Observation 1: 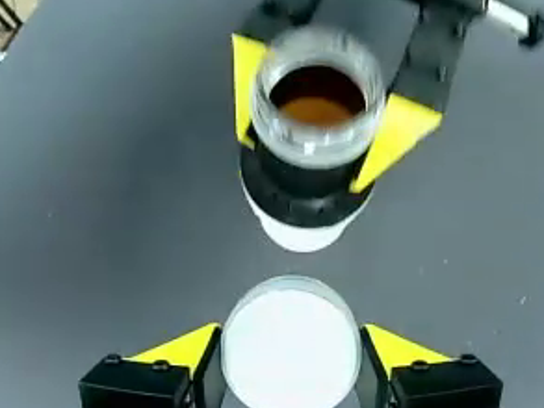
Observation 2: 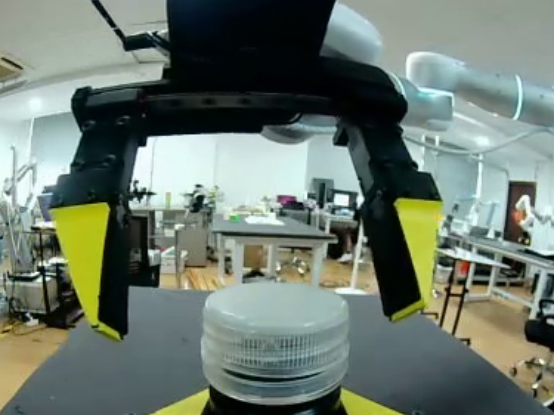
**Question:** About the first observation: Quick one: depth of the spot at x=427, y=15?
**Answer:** Approx. 13.0 centimeters.

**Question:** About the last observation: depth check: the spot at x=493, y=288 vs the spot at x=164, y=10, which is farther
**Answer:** The spot at x=493, y=288.

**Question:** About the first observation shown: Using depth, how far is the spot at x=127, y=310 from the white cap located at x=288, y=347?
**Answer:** Approx. 22.8 centimeters.

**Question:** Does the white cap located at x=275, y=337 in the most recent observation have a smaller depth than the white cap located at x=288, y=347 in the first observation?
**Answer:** Yes.

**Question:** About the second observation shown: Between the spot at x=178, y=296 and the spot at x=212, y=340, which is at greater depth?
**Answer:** The spot at x=178, y=296.

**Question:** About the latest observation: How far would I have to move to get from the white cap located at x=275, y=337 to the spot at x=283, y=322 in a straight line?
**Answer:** Approx. 0.4 centimeters.

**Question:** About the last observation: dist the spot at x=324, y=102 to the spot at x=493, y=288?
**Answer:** Approx. 435.1 centimeters.

